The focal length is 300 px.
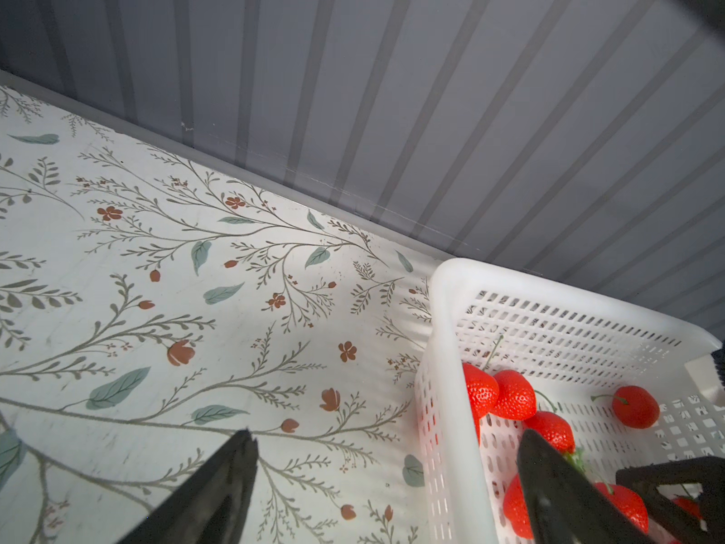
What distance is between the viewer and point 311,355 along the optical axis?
0.24 meters

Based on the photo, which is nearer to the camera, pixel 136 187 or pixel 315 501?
pixel 315 501

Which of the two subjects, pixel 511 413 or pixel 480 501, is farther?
pixel 511 413

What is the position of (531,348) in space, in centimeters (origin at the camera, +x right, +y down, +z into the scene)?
(15.1, 6.4, 26.2)

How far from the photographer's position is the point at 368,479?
8.08 inches

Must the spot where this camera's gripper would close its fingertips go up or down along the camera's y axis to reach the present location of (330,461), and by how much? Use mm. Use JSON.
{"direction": "down", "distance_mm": 67}

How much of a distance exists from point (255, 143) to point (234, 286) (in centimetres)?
17.0

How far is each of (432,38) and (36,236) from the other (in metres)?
0.33

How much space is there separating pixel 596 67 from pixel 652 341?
239 millimetres

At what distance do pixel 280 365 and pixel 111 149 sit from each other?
241 mm

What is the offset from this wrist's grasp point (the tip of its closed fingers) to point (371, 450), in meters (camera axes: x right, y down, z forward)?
(0.000, 0.068, 0.122)

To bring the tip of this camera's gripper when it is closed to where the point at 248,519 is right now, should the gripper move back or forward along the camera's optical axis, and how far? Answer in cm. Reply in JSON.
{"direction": "forward", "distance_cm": 8.0}

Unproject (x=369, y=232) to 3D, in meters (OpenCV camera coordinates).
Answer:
(0.009, -0.042, 0.355)

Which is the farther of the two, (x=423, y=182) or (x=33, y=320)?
(x=423, y=182)

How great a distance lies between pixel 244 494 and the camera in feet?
0.30

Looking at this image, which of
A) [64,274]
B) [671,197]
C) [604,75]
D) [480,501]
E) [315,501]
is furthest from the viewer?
[671,197]

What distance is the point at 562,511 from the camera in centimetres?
6.9

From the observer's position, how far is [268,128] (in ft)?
1.08

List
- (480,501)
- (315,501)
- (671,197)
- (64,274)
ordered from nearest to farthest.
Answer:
(480,501), (315,501), (64,274), (671,197)

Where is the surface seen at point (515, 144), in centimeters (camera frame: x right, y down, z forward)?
(15.7, -12.2, 30.2)

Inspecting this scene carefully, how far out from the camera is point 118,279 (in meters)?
0.23

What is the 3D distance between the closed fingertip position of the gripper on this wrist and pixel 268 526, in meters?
0.13

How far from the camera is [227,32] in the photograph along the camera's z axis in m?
0.28

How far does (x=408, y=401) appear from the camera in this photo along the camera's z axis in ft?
0.81

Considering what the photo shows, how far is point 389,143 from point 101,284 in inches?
10.48

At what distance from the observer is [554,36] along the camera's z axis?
0.784ft

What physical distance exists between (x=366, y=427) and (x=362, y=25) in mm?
302
